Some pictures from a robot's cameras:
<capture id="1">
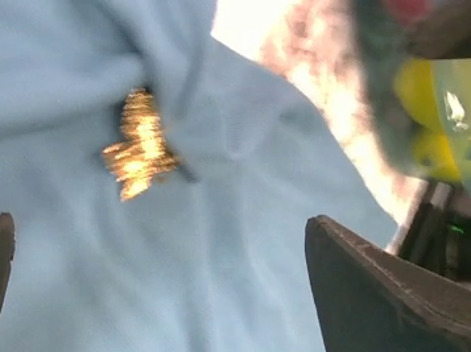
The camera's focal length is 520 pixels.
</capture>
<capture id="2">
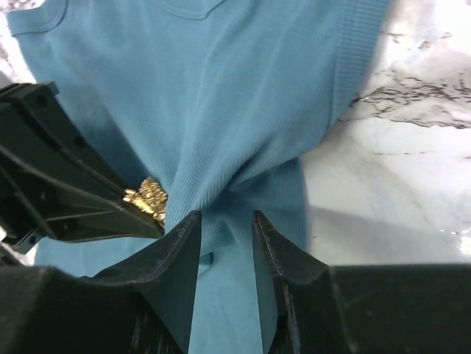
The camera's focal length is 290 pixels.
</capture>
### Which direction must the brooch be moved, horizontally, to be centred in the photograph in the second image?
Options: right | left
right

